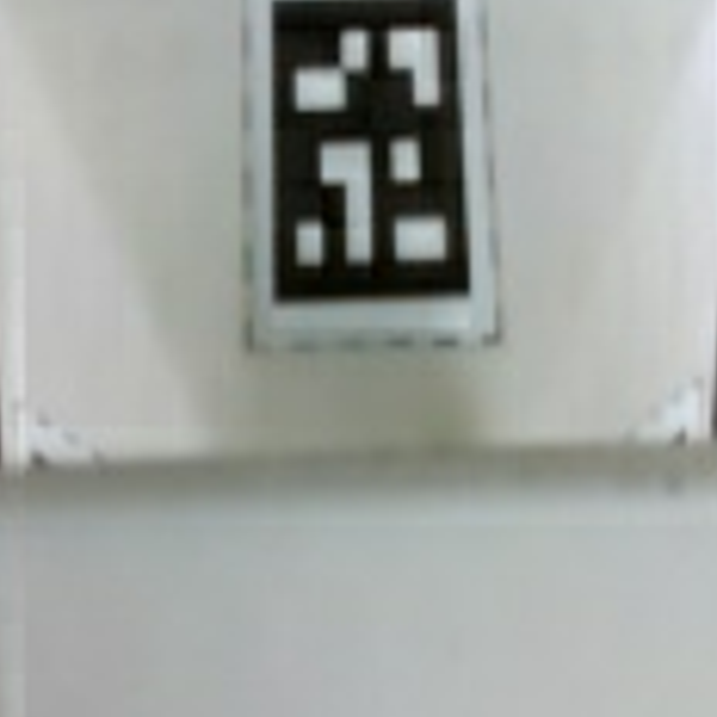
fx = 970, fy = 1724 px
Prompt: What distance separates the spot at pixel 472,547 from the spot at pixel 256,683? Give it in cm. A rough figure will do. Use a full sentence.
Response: A straight line from the spot at pixel 472,547 to the spot at pixel 256,683 would be 2 cm long.

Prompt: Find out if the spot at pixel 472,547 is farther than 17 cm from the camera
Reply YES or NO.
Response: NO

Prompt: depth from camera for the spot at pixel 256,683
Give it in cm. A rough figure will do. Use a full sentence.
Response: The spot at pixel 256,683 appears at a camera distance of 8 cm.

